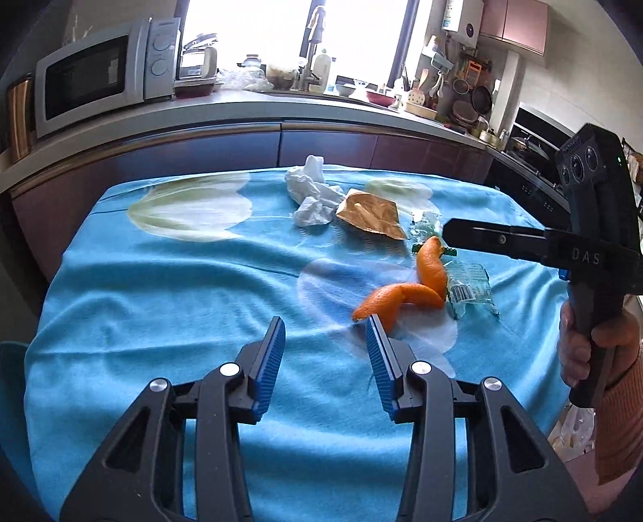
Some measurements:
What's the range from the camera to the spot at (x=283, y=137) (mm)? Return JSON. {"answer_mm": 545}
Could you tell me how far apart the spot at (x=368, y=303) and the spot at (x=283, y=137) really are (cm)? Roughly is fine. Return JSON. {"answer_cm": 51}
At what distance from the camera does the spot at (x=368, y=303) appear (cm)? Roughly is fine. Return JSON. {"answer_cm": 17}
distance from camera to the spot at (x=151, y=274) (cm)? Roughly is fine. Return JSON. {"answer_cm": 16}
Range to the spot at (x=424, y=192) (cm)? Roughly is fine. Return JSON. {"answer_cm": 38}
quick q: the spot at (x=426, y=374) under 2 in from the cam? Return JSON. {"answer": false}
